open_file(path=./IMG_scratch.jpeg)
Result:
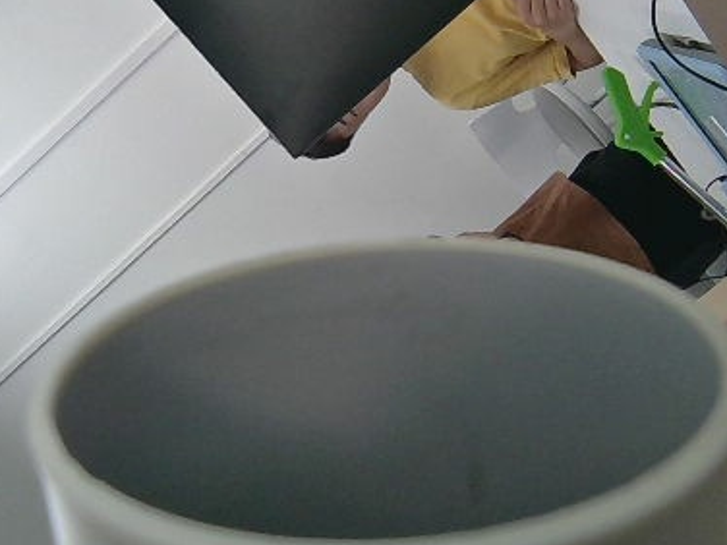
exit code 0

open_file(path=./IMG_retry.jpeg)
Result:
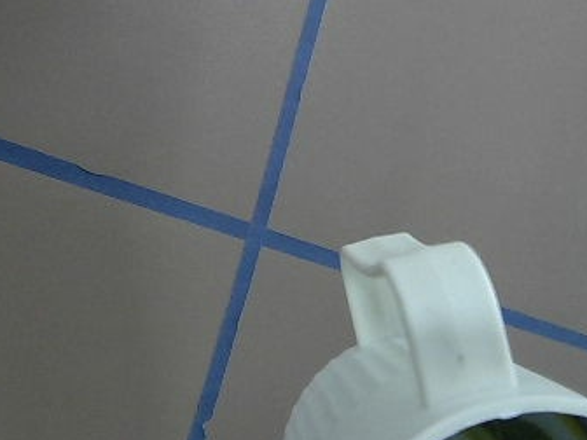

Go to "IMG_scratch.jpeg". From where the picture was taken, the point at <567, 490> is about 15.2 centimetres away.
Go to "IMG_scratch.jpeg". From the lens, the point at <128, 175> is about 266.4 centimetres away.
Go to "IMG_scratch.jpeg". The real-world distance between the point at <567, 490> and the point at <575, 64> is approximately 163.7 centimetres.
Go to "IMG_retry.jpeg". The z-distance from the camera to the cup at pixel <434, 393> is 17.7 centimetres.
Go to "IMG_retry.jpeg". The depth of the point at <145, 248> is 41.1 centimetres.
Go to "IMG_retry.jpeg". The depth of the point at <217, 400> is 43.0 centimetres.
